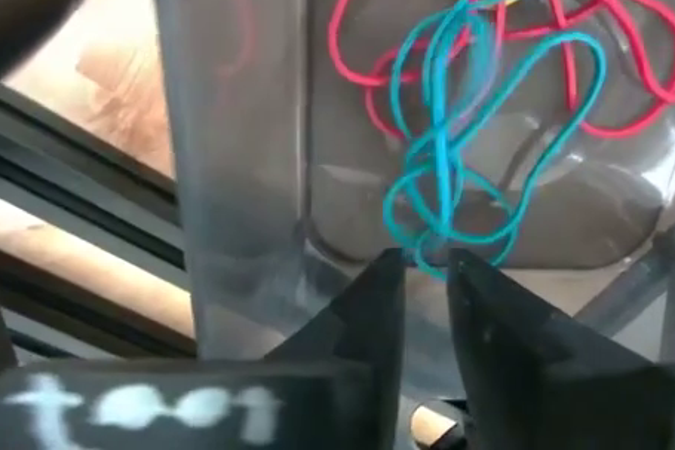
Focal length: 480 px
Moving straight along its axis, the tool tip reaches the level of the bin at <502, 205> after 2 inches.
The lateral correction needed for the bin at <502, 205> is to the right.
